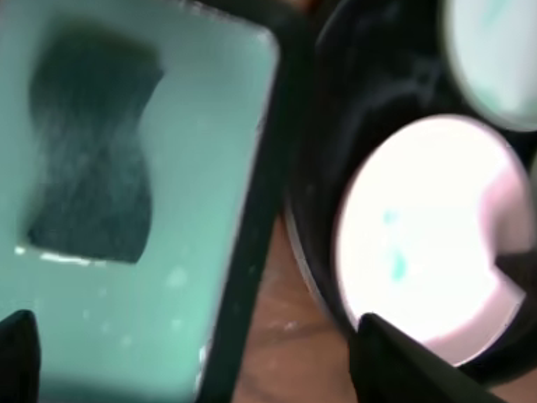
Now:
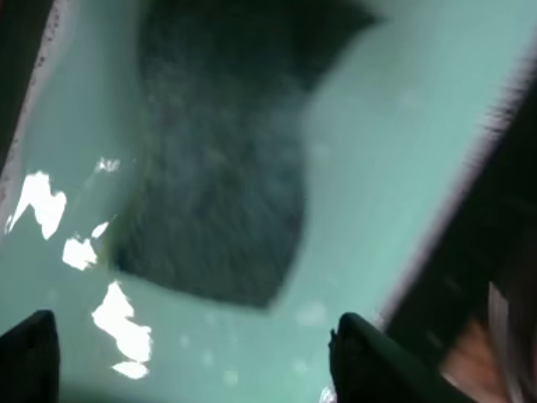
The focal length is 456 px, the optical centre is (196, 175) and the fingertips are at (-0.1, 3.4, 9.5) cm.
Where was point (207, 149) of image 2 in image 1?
[78, 155]
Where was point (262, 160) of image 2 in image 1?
[114, 160]
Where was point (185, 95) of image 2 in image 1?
[60, 126]
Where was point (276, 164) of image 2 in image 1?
[124, 163]
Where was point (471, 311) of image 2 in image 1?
[269, 241]
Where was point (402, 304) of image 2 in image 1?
[233, 256]
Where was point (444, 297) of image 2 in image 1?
[254, 240]
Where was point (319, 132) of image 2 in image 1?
[150, 146]
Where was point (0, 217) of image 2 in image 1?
out of view
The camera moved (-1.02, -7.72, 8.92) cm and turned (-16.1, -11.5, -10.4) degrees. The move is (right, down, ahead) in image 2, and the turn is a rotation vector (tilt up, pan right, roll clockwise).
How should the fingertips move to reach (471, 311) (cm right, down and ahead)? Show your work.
In image 1: (269, 241)
Lens distortion: small
Without the rotation = (269, 241) rotated by (16.1, 11.5, 10.4) degrees = (365, 134)
Shift in y = 134 − 311 = -177 px
Pixels from centre = 134 − 175 = -41 px
Depth = (focal length × move down − pixels from centre × move ahead) / shift = (456 × (-7.72) − (-41) × 8.92) / (-177) = (-3520.32 − (-365.72)) / (-177) = -3154.6 / (-177) = 17.8 cm
Right of the camera ≈ 10.9 cm
Down from the camera ≈ 5.4 cm
Offset = (right, down, depth) − fingertips = (10.9, 5.4, 17.8) − (-0.1, 3.4, 9.5) = (11.0, 2.0, 8.3) cm
Would the fingertips close on that exact spot? no
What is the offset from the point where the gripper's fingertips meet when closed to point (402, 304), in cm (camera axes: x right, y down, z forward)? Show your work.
In image 1: (233, 256)
Lens distortion: small
Without the rotation = (233, 256) rotated by (16.1, 11.5, 10.4) degrees = (323, 142)
Shift in y = 142 − 304 = -162 px
Pixels from centre = 142 − 175 = -33 px
Depth = (focal length × move down − pixels from centre × move ahead) / shift = (456 × (-7.72) − (-33) × 8.92) / (-162) = (-3520.32 − (-294.36)) / (-162) = -3225.96 / (-162) = 19.9 cm
Right of the camera = (x − centre x) × depth / focal length = (402 − 196) × 19.9 / 456 = 9.0 cm
Down from the camera = (y − centre y) × depth / focal length = (304 − 175) × 19.9 / 456 = 5.6 cm
Offset = (right, down, depth) − fingertips = (9.0, 5.6, 19.9) − (-0.1, 3.4, 9.5) = (9.1, 2.2, 10.4) cm
Would the fingertips close on that exact spot? no
